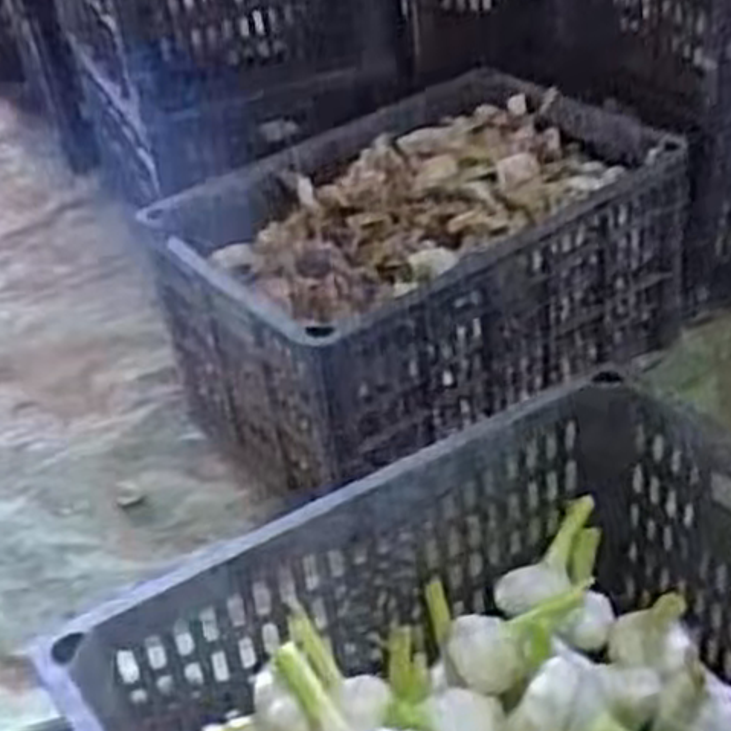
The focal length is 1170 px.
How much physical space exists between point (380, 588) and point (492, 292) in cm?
33.8

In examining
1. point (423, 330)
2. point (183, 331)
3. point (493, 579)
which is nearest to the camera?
point (493, 579)

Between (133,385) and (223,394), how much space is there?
6.59 inches

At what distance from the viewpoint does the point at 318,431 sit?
101.9 cm

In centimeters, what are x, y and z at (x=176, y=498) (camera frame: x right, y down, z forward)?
(-18.1, 12.8, 111.7)

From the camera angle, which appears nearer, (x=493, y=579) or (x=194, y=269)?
(x=493, y=579)

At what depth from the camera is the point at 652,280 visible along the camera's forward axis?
3.833 feet

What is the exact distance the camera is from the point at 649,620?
2.724 ft

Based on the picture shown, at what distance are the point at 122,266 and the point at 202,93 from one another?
0.793 feet

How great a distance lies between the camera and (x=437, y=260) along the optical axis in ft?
3.400

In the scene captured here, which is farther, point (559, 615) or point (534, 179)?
point (534, 179)

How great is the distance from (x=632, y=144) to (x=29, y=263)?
30.84 inches

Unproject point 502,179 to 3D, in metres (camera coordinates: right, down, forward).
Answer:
(0.138, -0.187, 1.181)

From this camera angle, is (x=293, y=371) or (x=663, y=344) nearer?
(x=293, y=371)

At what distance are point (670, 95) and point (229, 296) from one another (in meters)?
0.533

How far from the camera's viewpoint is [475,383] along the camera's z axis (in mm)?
1076

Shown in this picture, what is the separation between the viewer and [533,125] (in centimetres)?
125.8

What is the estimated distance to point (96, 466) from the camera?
1167mm

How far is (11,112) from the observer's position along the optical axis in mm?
1856

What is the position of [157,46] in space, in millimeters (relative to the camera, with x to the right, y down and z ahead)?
(-230, -354, 1323)

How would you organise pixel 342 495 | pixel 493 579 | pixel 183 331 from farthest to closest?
1. pixel 183 331
2. pixel 493 579
3. pixel 342 495

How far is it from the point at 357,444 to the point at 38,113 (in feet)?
3.320

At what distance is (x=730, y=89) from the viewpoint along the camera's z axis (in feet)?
3.853
